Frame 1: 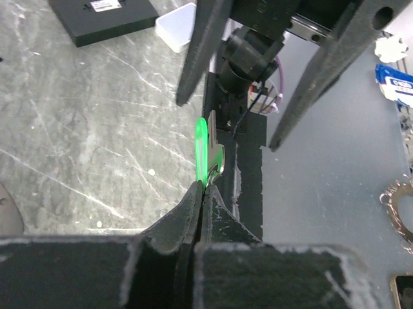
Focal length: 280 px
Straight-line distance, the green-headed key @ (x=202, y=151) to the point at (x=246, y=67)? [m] 0.311 metres.
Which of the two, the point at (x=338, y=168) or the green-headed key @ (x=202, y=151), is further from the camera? The point at (x=338, y=168).
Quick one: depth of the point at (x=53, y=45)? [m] 0.466 metres.
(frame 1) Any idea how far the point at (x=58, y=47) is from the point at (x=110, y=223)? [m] 0.304 metres.
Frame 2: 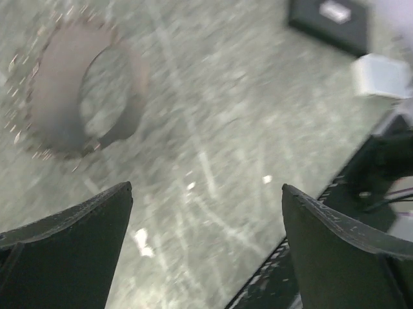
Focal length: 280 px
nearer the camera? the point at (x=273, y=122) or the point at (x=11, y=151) The point at (x=11, y=151).
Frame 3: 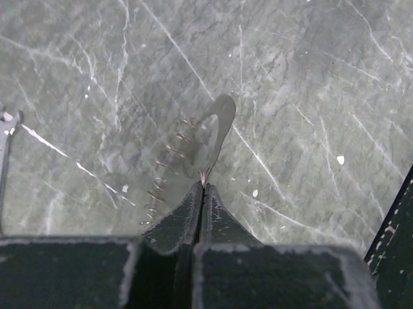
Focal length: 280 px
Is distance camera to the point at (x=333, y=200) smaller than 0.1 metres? No.
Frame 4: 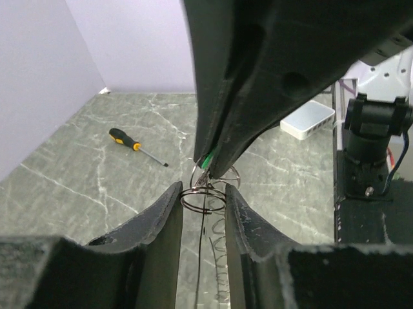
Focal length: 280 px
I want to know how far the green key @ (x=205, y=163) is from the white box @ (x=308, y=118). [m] 0.505 metres.
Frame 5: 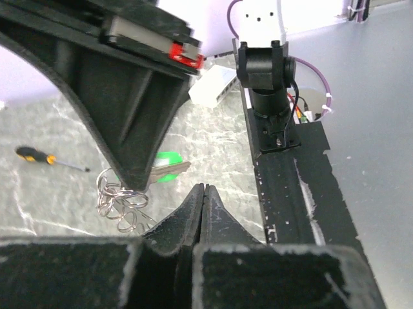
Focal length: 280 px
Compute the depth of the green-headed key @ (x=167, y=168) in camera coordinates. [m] 0.196 metres.
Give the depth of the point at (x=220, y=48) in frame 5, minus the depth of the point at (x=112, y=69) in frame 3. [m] 0.395 metres.
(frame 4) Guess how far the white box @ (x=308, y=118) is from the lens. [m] 0.577 metres.
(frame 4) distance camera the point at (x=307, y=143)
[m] 0.551 metres.
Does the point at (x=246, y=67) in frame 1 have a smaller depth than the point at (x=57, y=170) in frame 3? No.
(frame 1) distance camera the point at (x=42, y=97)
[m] 0.431 metres.
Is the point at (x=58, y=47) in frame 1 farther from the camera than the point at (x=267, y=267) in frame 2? Yes.
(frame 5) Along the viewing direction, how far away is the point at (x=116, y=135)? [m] 0.161 metres.
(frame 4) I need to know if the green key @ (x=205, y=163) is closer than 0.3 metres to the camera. Yes.
